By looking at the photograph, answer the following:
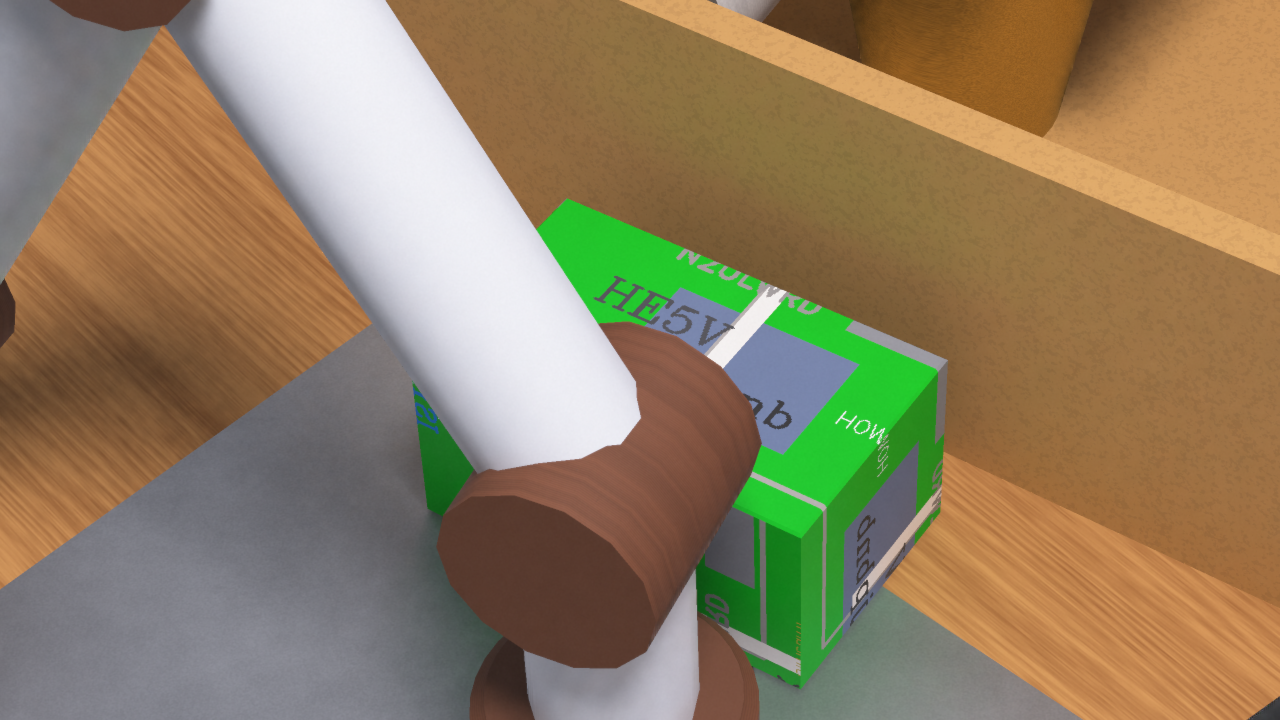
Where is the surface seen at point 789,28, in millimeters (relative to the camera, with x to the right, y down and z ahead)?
(50, -111, 1064)

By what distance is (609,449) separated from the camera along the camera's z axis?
0.742 m

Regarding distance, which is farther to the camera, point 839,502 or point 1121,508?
point 1121,508

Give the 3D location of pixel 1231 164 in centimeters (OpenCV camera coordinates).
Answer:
(18.8, -6.2, 100.8)

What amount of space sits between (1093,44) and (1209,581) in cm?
23.3

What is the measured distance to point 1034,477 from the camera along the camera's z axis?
911 millimetres

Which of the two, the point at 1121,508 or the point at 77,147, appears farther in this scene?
the point at 1121,508

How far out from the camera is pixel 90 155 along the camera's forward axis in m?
1.034

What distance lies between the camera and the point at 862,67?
34.12 inches

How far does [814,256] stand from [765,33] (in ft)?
0.228

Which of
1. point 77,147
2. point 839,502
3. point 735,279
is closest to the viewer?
point 77,147

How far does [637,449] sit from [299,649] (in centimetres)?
17.7

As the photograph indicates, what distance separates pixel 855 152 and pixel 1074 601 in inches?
5.50

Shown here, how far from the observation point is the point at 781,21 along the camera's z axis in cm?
106.6

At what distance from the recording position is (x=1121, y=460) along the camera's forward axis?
34.80 inches

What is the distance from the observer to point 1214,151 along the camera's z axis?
101.3cm

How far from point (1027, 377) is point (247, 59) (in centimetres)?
28.6

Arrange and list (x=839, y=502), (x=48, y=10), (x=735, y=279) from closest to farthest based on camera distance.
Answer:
(x=48, y=10) < (x=839, y=502) < (x=735, y=279)

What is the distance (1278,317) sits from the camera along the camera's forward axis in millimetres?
813

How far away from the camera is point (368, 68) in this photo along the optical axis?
2.279 feet

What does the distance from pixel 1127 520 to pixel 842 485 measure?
0.349 ft

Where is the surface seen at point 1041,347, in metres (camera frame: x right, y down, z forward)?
(0.110, -0.003, 0.875)

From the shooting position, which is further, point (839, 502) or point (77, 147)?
point (839, 502)
